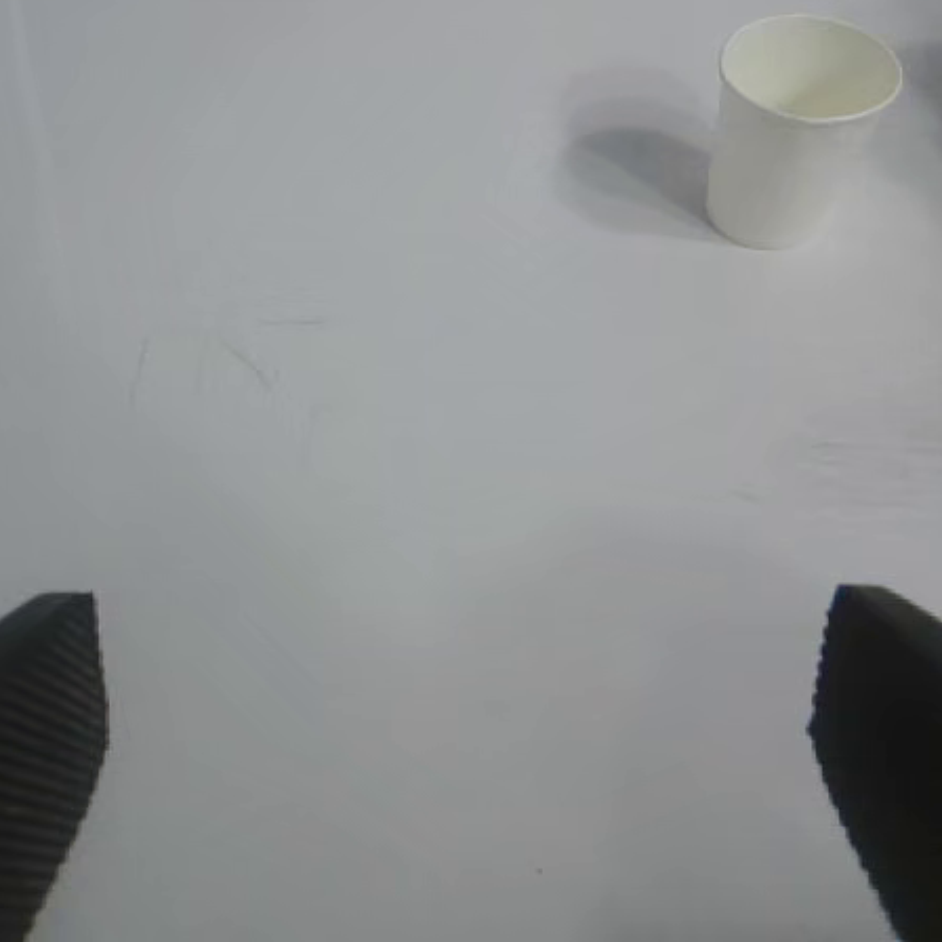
**Tell me the width of the cup in the real world. Tell me briefly.**
The cup is roughly 6.7 cm across.

**What depth would a depth sensor at the camera report for the cup? Tell me briefly.**
Measured from the camera, the cup is 50.0 cm away.

